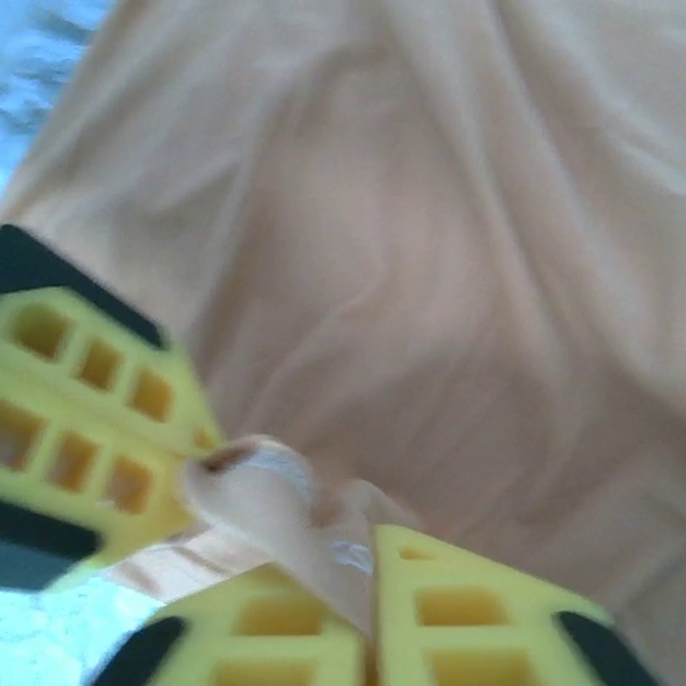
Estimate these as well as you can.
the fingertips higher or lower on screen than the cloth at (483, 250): lower
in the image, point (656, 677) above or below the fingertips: below
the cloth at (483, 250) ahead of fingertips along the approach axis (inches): 4
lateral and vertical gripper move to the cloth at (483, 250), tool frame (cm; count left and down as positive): [-4, -2]
